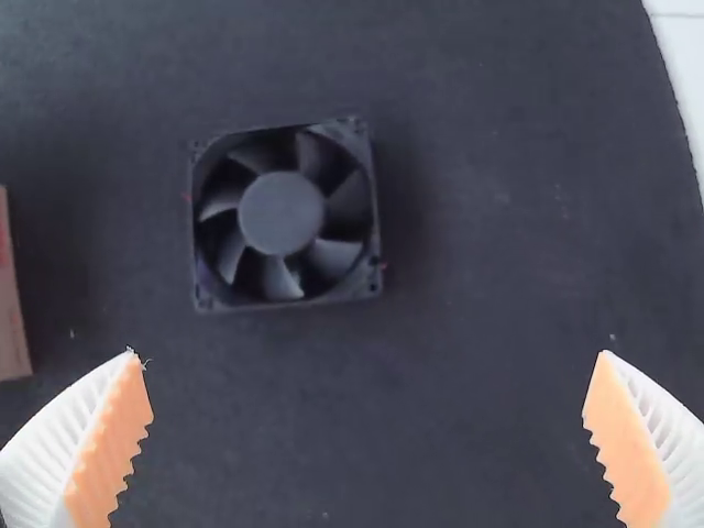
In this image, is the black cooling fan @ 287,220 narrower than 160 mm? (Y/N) Y
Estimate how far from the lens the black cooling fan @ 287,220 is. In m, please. approx. 0.299 m
